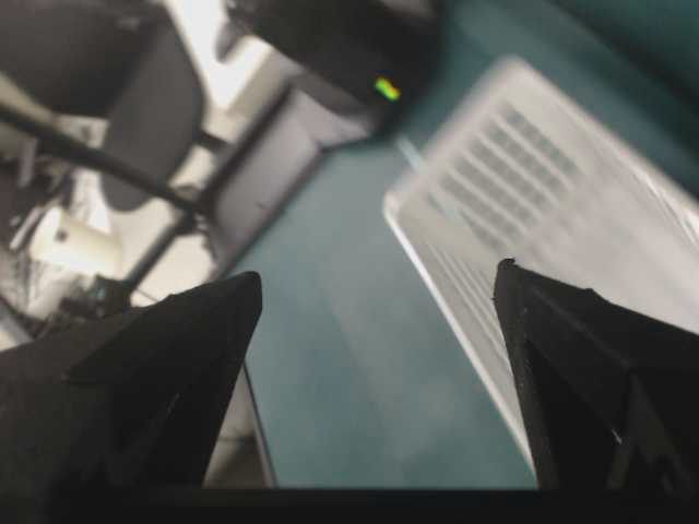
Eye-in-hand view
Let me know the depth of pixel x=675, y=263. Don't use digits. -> Forty-four centimetres.
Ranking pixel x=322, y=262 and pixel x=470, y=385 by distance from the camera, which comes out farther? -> Pixel x=322, y=262.
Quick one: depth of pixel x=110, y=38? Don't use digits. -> One hundred eighty-seven centimetres.
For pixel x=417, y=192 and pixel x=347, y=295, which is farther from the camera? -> Pixel x=347, y=295.
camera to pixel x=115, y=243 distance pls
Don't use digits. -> Two hundred eighty-seven centimetres.
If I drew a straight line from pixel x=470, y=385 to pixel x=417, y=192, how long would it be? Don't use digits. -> Fifteen centimetres.
